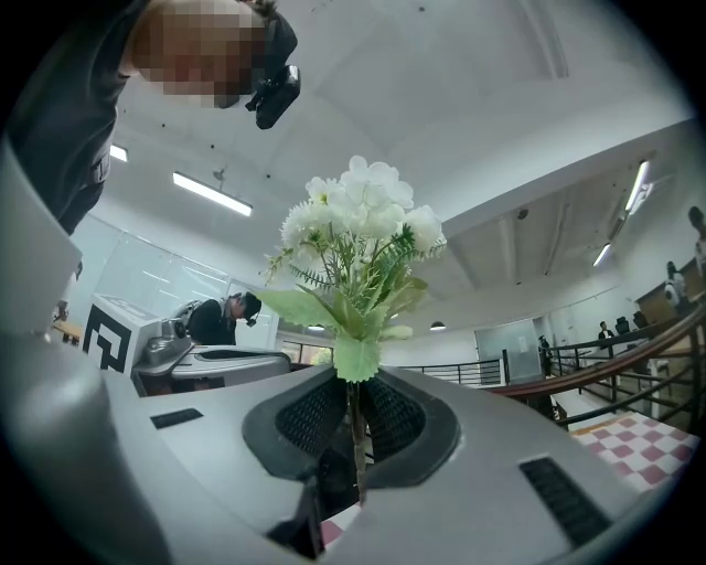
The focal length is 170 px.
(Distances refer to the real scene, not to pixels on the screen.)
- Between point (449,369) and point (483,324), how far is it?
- Just about 1.780 metres.
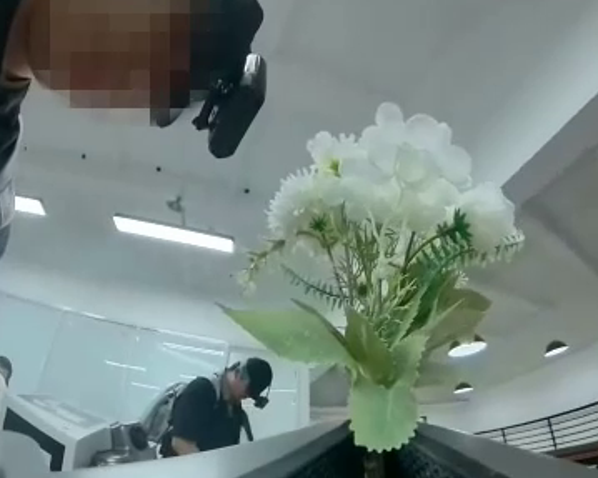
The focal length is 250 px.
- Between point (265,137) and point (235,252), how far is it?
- Just about 1.529 metres.
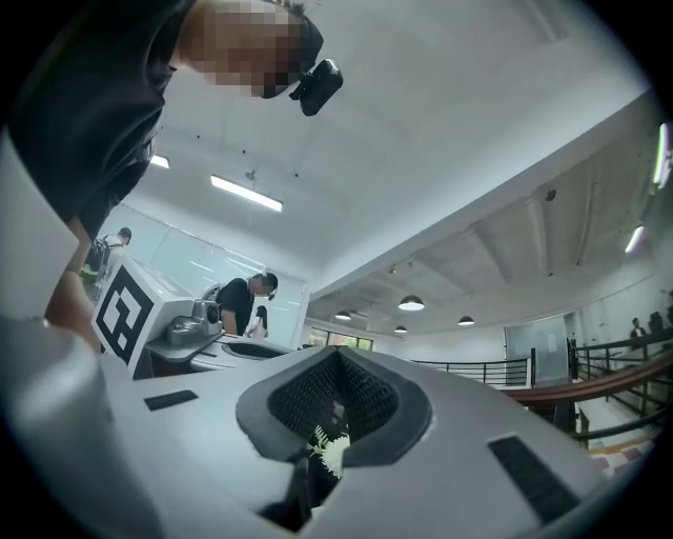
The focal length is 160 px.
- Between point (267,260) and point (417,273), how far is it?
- Just about 3.433 metres.
